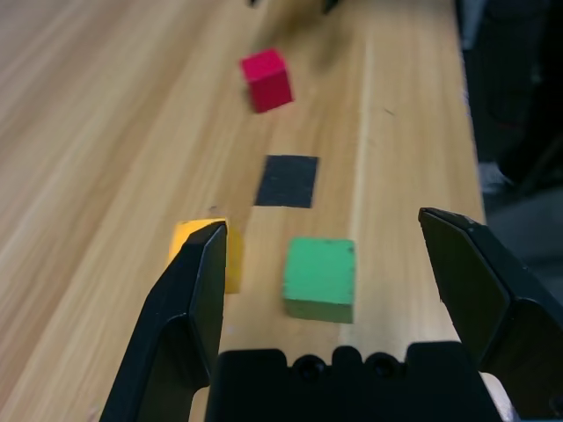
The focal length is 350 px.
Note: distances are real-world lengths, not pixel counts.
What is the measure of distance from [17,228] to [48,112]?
0.174 metres

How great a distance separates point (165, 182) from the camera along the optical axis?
316 mm

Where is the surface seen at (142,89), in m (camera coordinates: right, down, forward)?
(-0.165, -0.148, 0.409)

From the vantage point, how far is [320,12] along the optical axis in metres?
0.435

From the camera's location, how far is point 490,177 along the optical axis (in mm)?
1014

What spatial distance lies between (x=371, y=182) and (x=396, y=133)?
5.8cm

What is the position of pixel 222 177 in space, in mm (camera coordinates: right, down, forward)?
(-53, -32, 308)

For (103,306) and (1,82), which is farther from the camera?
(1,82)

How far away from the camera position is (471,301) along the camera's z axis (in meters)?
0.089

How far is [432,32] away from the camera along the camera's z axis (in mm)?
370

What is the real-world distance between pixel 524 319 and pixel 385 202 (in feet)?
0.637

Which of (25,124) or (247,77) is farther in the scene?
(25,124)

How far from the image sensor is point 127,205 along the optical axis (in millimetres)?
309

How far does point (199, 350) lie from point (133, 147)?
319mm

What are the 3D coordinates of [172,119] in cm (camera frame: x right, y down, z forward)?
(-11.6, -10.0, 36.7)

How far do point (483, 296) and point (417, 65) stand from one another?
1.055 feet

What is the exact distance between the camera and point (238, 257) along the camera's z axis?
0.251m

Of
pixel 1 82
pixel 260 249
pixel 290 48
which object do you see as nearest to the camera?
pixel 260 249

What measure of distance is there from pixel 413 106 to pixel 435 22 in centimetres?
13.9

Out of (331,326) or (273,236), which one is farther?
(273,236)

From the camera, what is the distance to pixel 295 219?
10.63 inches

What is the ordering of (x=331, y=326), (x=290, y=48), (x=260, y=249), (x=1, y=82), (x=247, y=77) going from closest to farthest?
(x=331, y=326) → (x=260, y=249) → (x=247, y=77) → (x=290, y=48) → (x=1, y=82)

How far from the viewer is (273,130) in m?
0.330
